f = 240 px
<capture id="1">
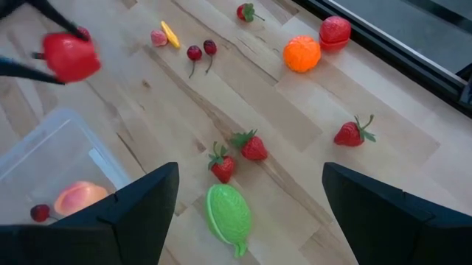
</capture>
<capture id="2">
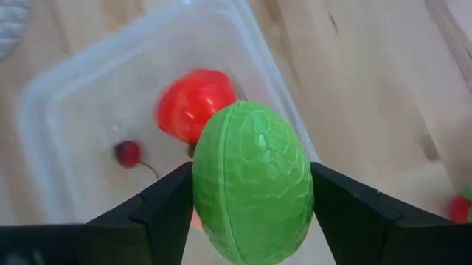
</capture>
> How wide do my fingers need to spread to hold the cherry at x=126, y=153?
2.2 centimetres.
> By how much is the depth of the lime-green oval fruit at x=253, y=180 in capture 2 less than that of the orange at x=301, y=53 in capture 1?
25.2 centimetres.
